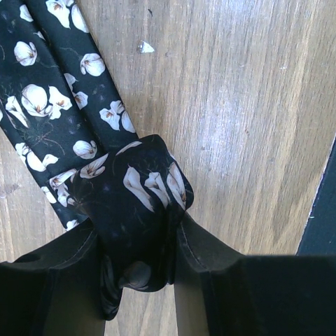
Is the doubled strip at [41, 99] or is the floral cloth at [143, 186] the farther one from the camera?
the doubled strip
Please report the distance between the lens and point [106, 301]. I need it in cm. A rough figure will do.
10 centimeters
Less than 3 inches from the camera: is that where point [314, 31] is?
no
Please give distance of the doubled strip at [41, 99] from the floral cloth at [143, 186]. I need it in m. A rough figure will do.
0.08 meters
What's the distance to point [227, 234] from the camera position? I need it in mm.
180 millimeters
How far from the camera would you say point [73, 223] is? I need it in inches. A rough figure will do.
6 inches
